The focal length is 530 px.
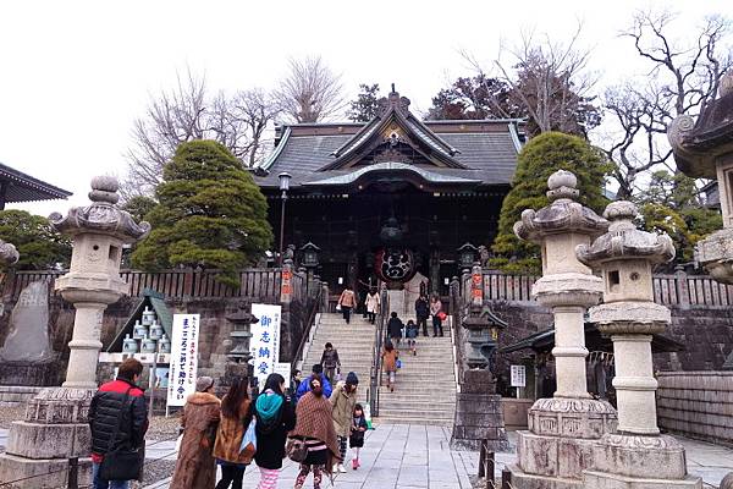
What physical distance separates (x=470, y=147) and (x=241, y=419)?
24226 millimetres

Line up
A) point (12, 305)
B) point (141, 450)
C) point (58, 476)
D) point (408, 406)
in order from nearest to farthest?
point (141, 450), point (58, 476), point (408, 406), point (12, 305)

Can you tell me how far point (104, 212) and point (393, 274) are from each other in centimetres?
1685

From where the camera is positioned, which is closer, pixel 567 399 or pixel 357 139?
pixel 567 399

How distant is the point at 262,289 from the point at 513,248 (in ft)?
28.2

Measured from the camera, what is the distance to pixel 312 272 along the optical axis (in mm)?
21812

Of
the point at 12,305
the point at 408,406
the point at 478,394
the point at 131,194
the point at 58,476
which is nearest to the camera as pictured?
the point at 58,476

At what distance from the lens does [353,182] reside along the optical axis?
20.9 meters

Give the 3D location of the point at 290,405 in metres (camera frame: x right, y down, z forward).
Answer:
(-0.74, 1.56, 5.10)

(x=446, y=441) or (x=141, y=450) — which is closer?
(x=141, y=450)

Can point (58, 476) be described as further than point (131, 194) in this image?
No

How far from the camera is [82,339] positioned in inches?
285

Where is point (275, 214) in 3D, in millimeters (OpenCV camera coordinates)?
(-4097, -1347, 23641)

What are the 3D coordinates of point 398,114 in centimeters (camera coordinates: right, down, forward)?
(146, -587, 2369)

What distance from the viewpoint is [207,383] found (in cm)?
519

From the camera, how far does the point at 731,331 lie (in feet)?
53.3

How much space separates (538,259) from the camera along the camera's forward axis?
1675cm

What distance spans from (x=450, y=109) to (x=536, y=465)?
3654cm

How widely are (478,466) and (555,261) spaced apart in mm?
3604

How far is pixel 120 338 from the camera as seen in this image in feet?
41.9

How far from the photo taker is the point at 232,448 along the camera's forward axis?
4789 millimetres

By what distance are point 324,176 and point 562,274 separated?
56.1 feet

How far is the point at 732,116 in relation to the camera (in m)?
5.31
